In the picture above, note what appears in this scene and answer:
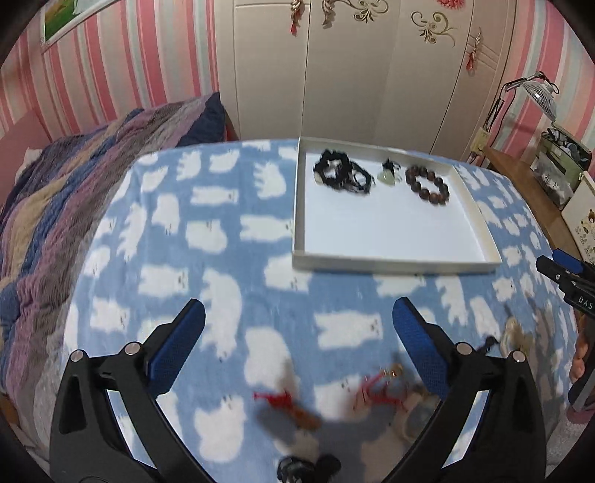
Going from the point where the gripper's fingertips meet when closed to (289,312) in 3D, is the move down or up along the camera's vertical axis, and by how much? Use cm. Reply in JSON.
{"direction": "down", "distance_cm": 4.5}

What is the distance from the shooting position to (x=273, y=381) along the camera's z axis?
191mm

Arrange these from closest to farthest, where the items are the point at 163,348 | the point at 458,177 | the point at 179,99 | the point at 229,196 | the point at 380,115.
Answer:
the point at 163,348, the point at 229,196, the point at 458,177, the point at 380,115, the point at 179,99

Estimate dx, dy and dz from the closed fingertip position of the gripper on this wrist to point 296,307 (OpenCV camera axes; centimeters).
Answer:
(0.0, 4.0, 10.9)

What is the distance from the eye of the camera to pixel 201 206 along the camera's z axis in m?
0.31

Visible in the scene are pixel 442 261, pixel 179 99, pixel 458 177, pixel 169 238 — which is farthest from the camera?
pixel 179 99

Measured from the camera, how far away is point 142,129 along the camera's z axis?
0.89 metres

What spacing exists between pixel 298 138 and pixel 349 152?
82.0 cm

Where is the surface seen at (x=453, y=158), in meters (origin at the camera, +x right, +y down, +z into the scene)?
(1.024, -0.519, 1.193)

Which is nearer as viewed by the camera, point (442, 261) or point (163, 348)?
point (163, 348)

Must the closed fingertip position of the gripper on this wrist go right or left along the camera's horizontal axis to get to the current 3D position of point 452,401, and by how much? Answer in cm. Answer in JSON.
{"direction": "right", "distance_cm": 4.5}

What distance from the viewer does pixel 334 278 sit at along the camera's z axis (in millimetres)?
263

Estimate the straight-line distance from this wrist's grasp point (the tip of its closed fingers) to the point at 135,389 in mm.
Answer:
99

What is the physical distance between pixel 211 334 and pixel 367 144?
1236mm

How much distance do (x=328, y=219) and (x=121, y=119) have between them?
1.47 m

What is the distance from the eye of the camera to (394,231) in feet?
1.02

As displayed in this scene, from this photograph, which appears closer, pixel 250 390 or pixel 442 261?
pixel 250 390

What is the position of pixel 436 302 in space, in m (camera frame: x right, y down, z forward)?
(0.178, 0.084, 0.248)

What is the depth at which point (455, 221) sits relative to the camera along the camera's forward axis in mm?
335

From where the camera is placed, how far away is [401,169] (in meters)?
0.40

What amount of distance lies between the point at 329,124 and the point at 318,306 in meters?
1.06

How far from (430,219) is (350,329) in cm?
23.0

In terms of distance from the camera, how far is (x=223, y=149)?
393 mm

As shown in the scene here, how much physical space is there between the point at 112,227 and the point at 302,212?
0.989ft

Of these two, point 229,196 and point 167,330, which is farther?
point 229,196

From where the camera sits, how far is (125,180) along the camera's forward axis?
344 millimetres

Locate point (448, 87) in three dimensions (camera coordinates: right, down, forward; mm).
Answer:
(797, -795, 820)
